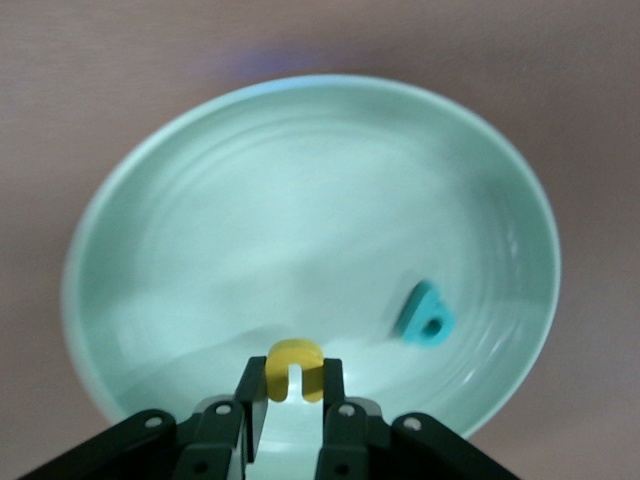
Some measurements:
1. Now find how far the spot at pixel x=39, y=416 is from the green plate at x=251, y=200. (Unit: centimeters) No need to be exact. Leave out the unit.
16
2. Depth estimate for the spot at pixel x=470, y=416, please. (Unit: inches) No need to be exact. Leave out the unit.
8
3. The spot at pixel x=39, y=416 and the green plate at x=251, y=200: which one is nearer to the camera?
green plate at x=251, y=200
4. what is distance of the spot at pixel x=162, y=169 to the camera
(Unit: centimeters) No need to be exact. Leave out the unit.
13
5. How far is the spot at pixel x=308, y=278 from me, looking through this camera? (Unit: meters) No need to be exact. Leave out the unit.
0.17
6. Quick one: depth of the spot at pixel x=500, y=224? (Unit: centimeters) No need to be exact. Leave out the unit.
16
